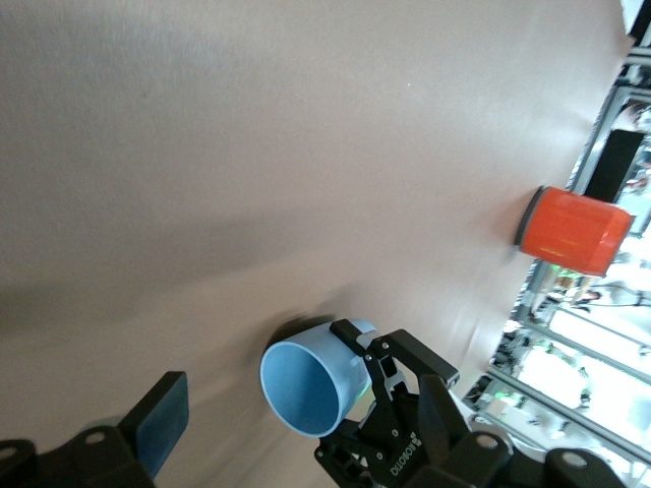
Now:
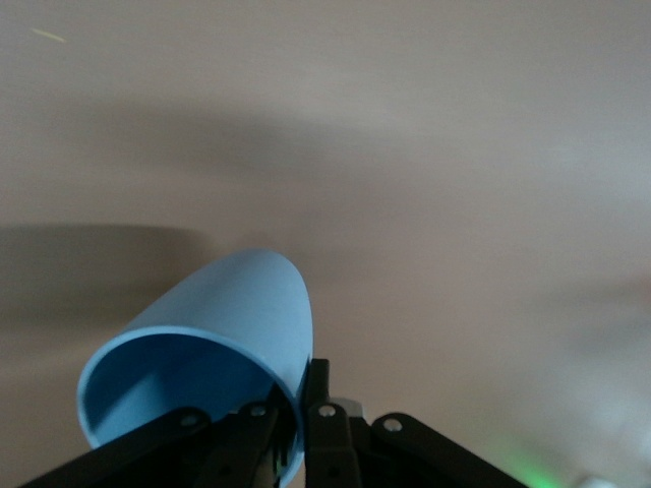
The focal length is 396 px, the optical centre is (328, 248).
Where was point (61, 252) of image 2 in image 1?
out of view
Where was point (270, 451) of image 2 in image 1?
on the gripper
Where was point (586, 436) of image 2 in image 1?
hidden
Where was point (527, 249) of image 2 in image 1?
[373, 206]
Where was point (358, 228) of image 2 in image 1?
[129, 215]
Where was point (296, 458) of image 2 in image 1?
moved
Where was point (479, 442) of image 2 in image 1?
hidden
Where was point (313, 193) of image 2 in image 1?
[14, 168]
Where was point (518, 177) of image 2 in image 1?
[359, 122]
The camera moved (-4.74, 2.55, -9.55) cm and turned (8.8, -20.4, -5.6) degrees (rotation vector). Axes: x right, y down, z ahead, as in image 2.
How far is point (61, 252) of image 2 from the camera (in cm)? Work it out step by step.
Match in image 1: out of view, so can't triangulate
Estimated depth ≈ 21.7 cm
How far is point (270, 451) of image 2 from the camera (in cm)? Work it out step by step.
Match in image 1: it moves with the camera, so can't triangulate
Estimated depth ≈ 10.2 cm
